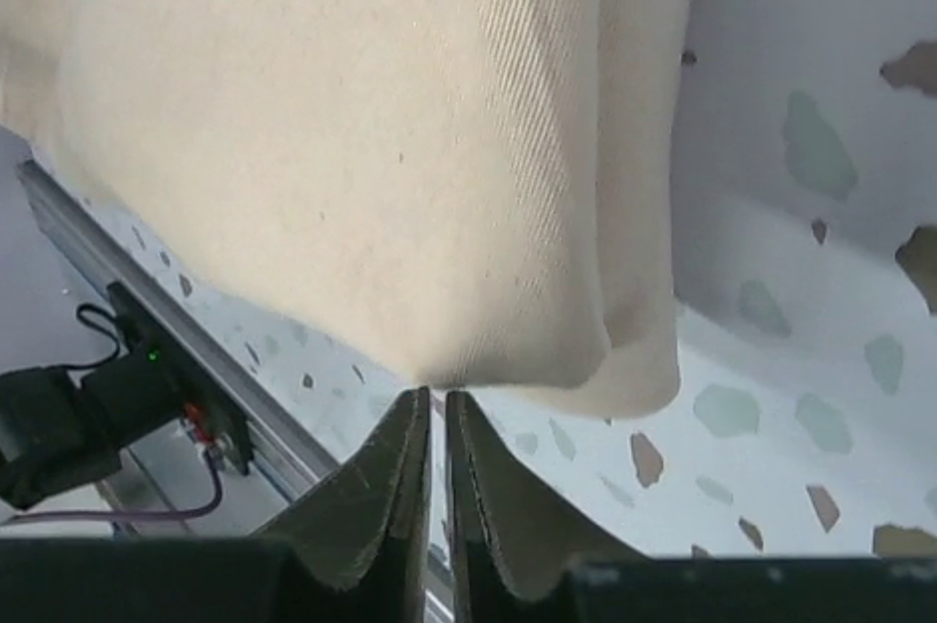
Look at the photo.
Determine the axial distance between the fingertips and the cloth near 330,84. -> I'd say 4.2 cm.
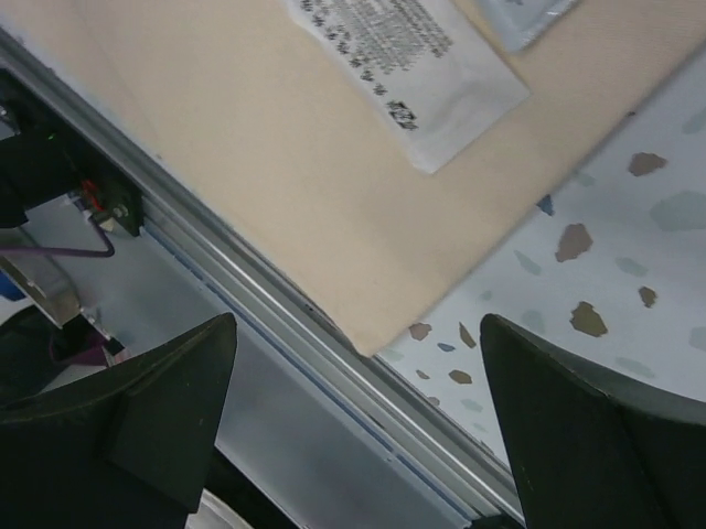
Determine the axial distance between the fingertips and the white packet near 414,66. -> I'd say 8.7 cm.
